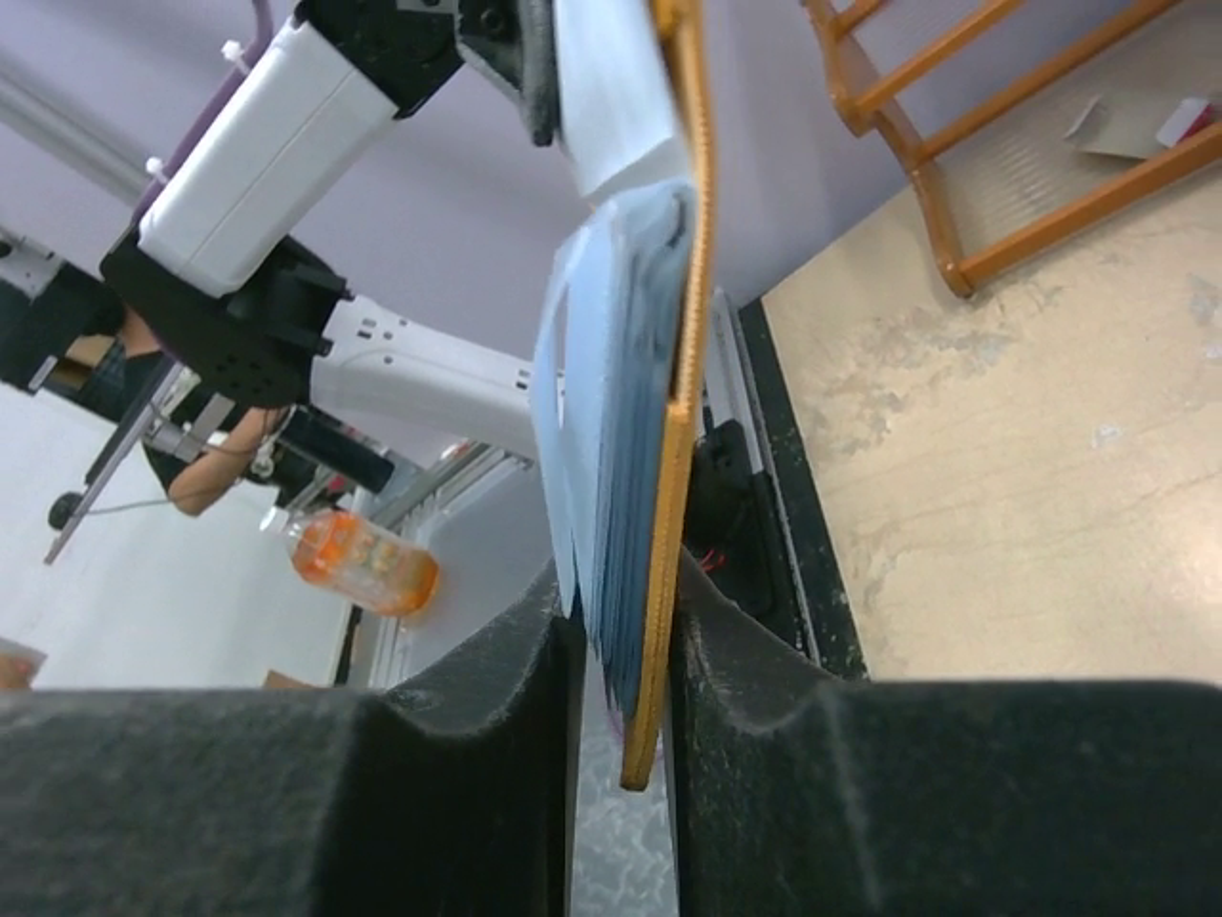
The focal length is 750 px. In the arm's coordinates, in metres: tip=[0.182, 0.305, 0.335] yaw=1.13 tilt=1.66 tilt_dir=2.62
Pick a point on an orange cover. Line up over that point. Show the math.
Orange cover: pixel (673, 480)
Where the gripper would land: (1156, 905)
Error right in the image: about 0.038 m (measured parallel to the ground, though from here the point appears left of the landing spot)
Error up in the image: about -0.029 m (measured parallel to the ground, though from here the point appears above the landing spot)
Image right, in the arm's axes = (cos(yaw), sin(yaw)) = (cos(1.13), sin(1.13)) = (0.427, 0.904)
Image up, in the arm's axes = (-sin(yaw), cos(yaw)) = (-0.904, 0.427)
Move = error right * image right + error up * image up = 0.038 * (0.427, 0.904) + (-0.029) * (-0.904, 0.427) = (0.042, 0.022) m
Goal = tip + move = (0.182, 0.305) + (0.042, 0.022) = (0.224, 0.327) m
Distance to move = sqrt(0.042^2 + 0.022^2) = 0.047 m
Lined up to begin with (within 0.02 m)? 0.047 >= 0.02, so no
